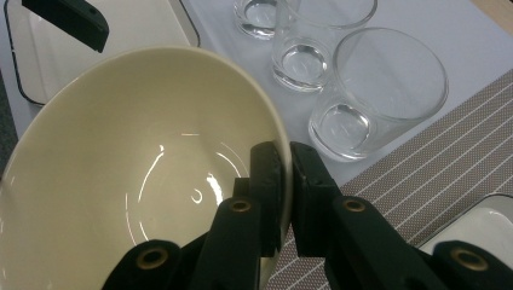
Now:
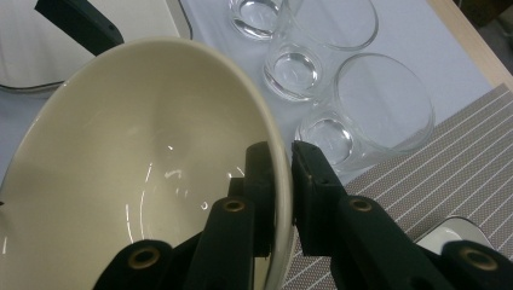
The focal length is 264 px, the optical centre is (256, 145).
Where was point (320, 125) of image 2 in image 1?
[332, 111]
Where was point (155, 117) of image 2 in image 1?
[164, 110]
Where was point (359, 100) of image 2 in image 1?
[371, 81]
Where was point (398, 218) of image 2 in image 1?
[432, 198]
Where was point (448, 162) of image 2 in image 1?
[483, 137]
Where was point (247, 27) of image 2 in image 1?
[256, 29]
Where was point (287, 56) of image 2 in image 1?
[294, 49]
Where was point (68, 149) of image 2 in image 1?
[88, 144]
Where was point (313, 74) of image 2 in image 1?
[323, 64]
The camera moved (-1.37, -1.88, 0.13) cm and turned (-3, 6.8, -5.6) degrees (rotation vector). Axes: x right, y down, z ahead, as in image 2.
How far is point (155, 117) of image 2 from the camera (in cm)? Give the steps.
Same point in image 1: (164, 110)
Lens distortion: small
Corrected for the turn = (164, 110) rotated by (3, -6.8, 5.6) degrees = (131, 83)
Shift in y = 83 − 117 = -34 px
Pixels from centre = 83 − 145 = -62 px
Depth = (focal length × move down − pixels from centre × move ahead) ÷ shift = (264 × (-1.88) − (-62) × 0.13) ÷ (-34) = (-496.32 − (-8.06)) ÷ (-34) = -488.26 ÷ (-34) = 14.4 cm
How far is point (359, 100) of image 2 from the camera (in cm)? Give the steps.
Same point in image 1: (371, 81)
Lens distortion: small
Corrected for the turn = (371, 81) rotated by (3, -6.8, 5.6) degrees = (343, 79)
Shift in y = 79 − 100 = -21 px
Pixels from centre = 79 − 145 = -66 px
Depth = (focal length × move down − pixels from centre × move ahead) ÷ shift = (264 × (-1.88) − (-66) × 0.13) ÷ (-21) = (-496.32 − (-8.58)) ÷ (-21) = -487.74 ÷ (-21) = 23.2 cm
